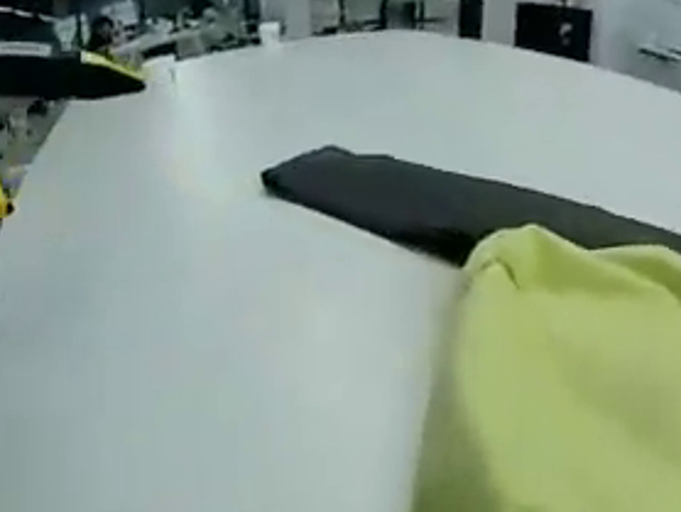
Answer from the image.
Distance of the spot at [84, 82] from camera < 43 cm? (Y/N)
Y
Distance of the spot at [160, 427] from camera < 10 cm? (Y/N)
N
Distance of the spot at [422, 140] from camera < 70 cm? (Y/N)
Y
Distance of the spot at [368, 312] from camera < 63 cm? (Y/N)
Y
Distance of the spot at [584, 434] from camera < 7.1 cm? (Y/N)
N
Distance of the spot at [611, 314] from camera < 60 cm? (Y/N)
Y
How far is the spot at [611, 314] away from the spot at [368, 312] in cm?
12.5 cm
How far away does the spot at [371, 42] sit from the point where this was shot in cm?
139.7 cm
